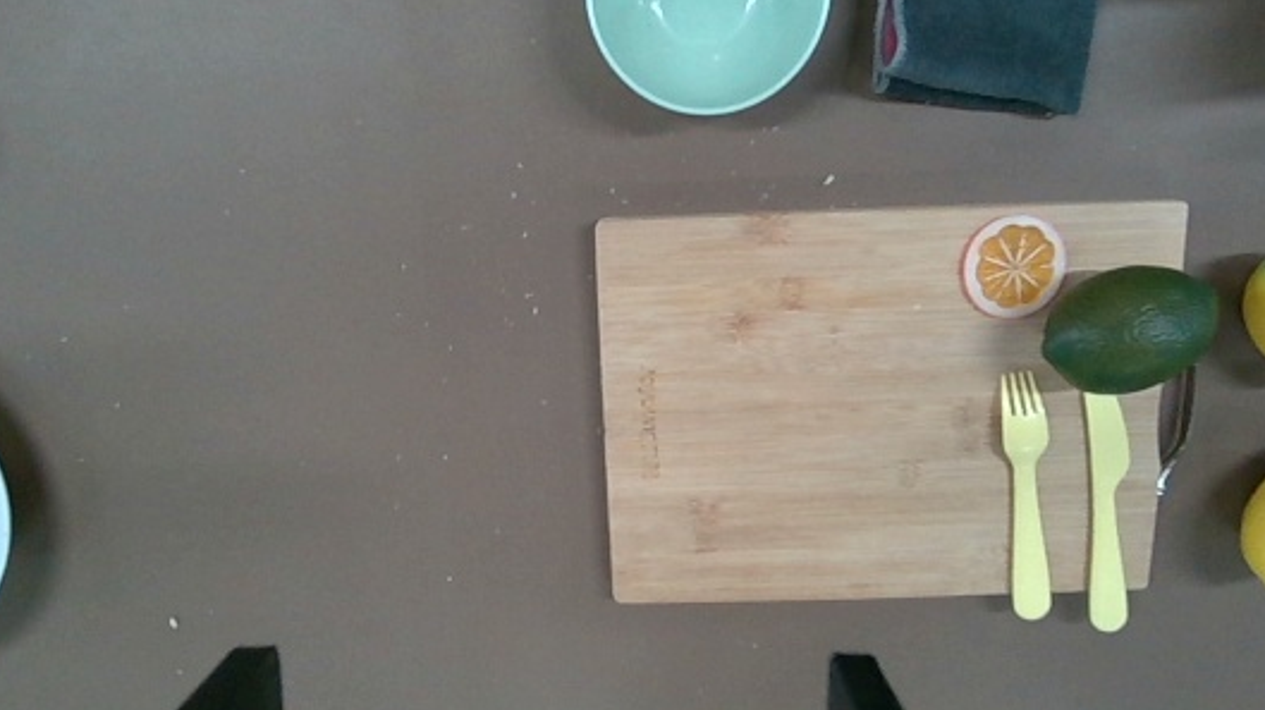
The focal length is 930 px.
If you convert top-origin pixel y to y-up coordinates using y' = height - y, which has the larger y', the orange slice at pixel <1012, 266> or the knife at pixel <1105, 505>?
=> the orange slice
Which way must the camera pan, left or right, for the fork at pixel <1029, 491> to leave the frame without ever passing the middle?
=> left
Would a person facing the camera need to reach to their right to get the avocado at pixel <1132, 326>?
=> no
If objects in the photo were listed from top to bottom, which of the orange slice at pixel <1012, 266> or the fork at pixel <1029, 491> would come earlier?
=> the orange slice
